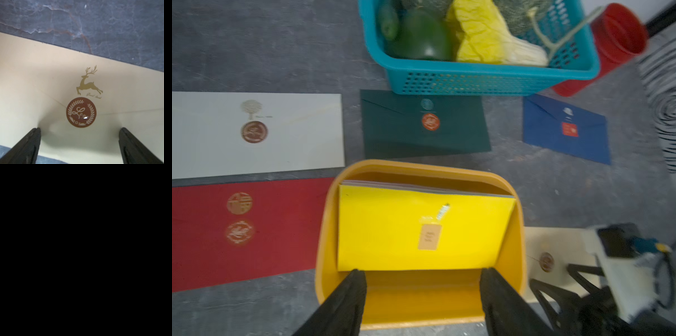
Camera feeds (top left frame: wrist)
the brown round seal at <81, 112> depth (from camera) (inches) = 3.8
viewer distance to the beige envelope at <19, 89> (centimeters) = 9.6
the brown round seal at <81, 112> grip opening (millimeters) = 30
